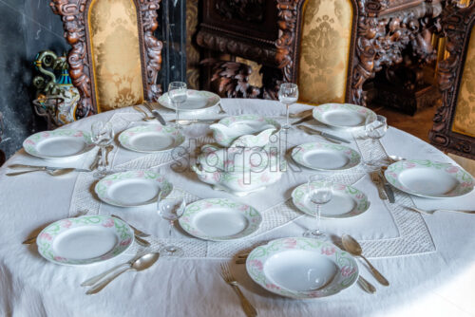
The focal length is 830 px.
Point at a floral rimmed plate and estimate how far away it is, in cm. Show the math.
Location: (302, 268)
Edges: (246, 264), (358, 271)
Span in pixels = √((358 - 246)² + (271 - 264)²) = 112 px
Real span ≈ 25.2 cm
Depth = focal length · real span / span in pixels = 830 · 25.2 / 112 = 186.8 cm
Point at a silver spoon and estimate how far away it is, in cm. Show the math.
Location: (133, 266)
Edges: (85, 292), (159, 253)
Span in pixels = √((159 - 85)² + (292 - 253)²) = 84 px
Real span ≈ 18.7 cm
Depth = focal length · real span / span in pixels = 830 · 18.7 / 84 = 184.8 cm
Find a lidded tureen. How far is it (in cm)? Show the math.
Location: (239, 168)
Edges: (192, 167), (286, 167)
Span in pixels = 286 - 192 = 94 px
Real span ≈ 24.3 cm
Depth = focal length · real span / span in pixels = 830 · 24.3 / 94 = 214.6 cm
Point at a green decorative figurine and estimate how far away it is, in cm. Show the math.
Location: (54, 90)
Edges: (47, 50), (61, 124)
Span in pixels = √((61 - 47)² + (124 - 50)²) = 75 px
Real span ≈ 35.7 cm
Depth = focal length · real span / span in pixels = 830 · 35.7 / 75 = 395.1 cm
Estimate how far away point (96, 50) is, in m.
2.998
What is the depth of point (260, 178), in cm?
215.5
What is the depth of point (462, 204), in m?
2.130
